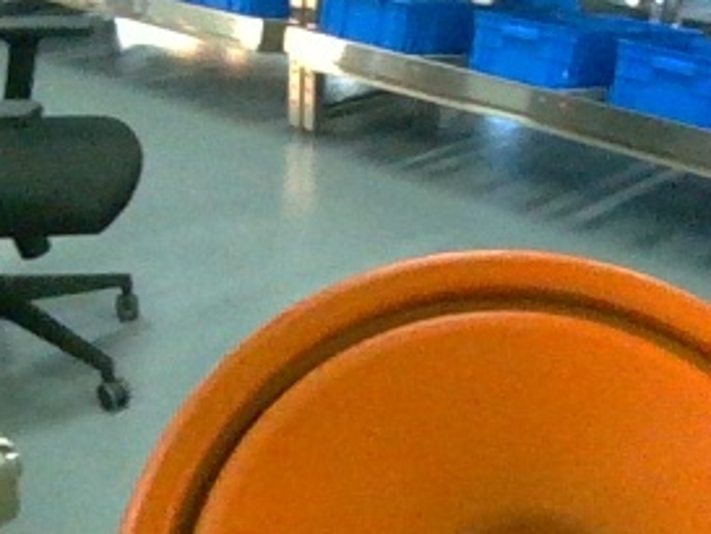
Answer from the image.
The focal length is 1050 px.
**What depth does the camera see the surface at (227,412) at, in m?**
Around 0.065m.

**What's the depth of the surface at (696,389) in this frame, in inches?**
Around 2.6in.

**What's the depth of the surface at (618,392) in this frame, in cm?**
Around 6.5cm.

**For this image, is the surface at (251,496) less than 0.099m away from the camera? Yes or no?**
Yes.

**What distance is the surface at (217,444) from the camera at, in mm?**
Around 65mm.

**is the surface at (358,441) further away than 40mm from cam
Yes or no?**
Yes.

